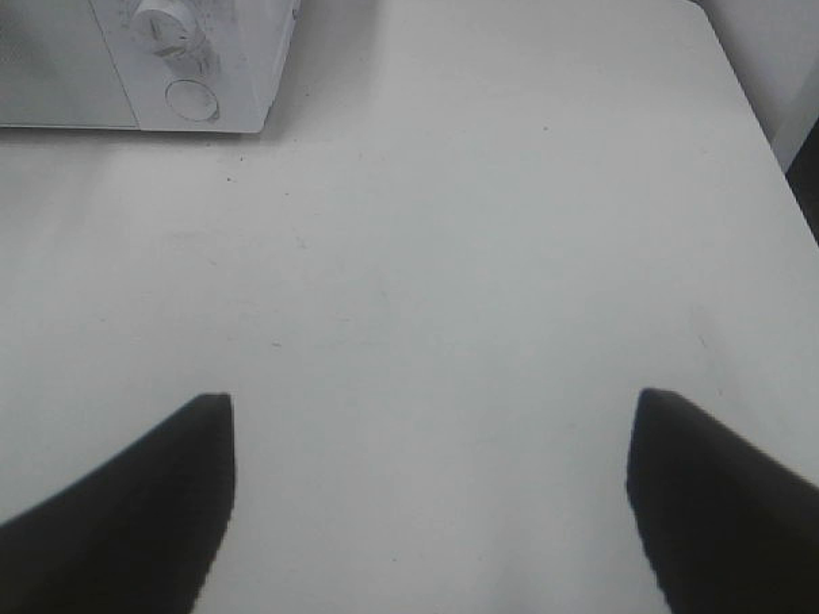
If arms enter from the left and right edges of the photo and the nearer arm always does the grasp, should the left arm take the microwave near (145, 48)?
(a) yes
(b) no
a
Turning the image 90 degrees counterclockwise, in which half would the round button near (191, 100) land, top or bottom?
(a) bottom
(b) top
a
